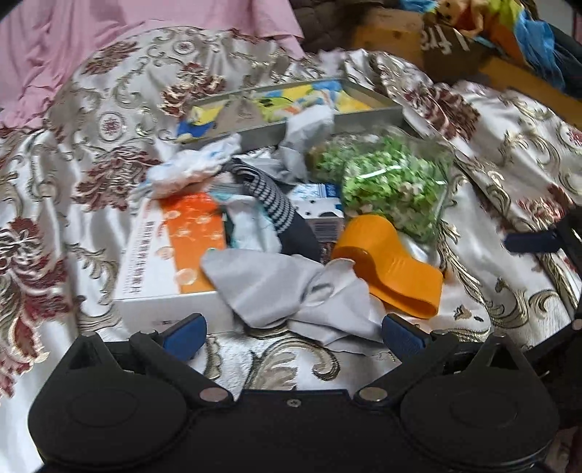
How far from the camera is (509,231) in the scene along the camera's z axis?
0.235 metres

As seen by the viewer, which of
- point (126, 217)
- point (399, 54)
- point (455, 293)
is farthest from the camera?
point (399, 54)

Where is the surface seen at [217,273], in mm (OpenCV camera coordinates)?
(-44, 12, 153)

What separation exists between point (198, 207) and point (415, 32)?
0.697 metres

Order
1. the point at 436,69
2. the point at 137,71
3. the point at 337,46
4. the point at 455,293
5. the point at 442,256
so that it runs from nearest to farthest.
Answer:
the point at 455,293 < the point at 442,256 < the point at 137,71 < the point at 436,69 < the point at 337,46

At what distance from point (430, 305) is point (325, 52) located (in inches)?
29.29

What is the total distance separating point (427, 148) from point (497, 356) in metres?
0.250

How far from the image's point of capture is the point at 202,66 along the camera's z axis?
0.485 meters

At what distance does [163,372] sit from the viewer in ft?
0.219

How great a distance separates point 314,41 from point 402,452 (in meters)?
0.923

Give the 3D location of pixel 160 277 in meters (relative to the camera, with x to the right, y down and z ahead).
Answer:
(-0.084, 0.016, 0.155)

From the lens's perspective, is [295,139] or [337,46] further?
[337,46]

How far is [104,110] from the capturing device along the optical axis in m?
0.383

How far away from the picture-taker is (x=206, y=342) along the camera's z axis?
15.9 centimetres

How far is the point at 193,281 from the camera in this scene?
6.16 inches

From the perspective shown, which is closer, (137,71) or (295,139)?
(295,139)

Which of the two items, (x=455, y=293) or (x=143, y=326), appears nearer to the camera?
(x=143, y=326)

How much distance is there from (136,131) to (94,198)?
207 mm

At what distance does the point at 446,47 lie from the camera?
39.6 cm

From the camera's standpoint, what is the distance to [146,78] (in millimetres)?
431

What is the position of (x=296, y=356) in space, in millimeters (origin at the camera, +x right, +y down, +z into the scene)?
(1, 62, 153)

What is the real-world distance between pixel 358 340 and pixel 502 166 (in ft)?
1.264

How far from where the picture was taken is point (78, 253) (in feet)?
0.689
